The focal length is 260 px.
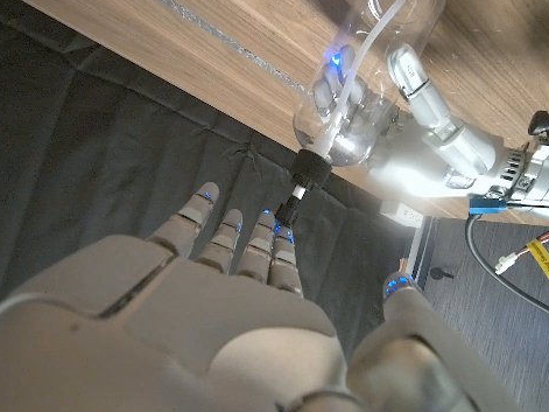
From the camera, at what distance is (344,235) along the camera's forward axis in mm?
861

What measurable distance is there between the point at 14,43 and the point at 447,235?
7.076 ft

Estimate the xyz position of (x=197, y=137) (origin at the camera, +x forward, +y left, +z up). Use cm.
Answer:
(63.5, 18.8, 15.4)

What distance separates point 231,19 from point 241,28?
18 millimetres

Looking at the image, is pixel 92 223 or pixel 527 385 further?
pixel 527 385

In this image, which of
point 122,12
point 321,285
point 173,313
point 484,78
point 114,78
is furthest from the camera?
point 321,285

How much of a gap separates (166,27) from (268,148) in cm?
36.0

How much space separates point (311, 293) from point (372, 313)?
28.2 centimetres

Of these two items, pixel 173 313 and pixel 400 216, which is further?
pixel 400 216

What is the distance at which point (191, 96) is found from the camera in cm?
62.1

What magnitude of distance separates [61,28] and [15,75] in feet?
0.385

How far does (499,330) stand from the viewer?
1395 millimetres

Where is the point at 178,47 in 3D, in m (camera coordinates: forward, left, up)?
(0.456, 0.166, 0.253)

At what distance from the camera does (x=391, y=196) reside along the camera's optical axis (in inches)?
34.56

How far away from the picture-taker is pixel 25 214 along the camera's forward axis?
19.66 inches

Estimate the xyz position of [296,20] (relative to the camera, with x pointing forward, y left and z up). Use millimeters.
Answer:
(330, -27, 212)

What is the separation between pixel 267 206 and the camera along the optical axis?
733mm

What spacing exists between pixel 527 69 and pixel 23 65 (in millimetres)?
779

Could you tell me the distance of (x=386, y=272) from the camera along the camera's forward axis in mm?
956

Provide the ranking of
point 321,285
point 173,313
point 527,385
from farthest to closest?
point 527,385 > point 321,285 > point 173,313

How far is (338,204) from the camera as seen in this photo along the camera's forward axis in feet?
2.763

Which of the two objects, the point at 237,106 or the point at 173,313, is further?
the point at 237,106

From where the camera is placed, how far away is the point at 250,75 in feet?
1.538
